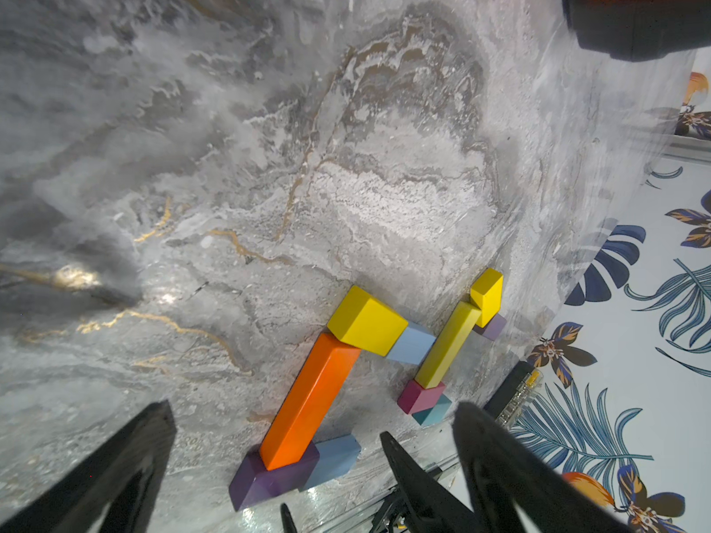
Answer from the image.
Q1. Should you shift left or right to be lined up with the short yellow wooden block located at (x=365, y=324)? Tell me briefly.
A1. The answer is right.

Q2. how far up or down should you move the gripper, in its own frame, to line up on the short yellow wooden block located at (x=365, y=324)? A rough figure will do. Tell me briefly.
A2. Move the gripper 0.03 m down.

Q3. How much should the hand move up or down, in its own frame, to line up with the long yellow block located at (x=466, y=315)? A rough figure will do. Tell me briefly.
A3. Go 0.09 m down.

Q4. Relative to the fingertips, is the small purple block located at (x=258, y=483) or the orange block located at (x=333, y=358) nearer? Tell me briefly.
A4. The orange block is the closer one.

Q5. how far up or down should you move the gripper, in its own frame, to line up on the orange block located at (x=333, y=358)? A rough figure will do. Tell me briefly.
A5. Go 0.05 m down.

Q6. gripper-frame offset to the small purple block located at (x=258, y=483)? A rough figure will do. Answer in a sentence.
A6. The gripper should go 0.03 m to the left, 0.12 m down and 0.05 m forward.

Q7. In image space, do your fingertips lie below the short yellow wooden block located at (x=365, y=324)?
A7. Yes.

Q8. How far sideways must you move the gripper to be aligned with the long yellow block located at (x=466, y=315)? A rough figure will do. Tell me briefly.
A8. Best guess: 0.15 m to the right.

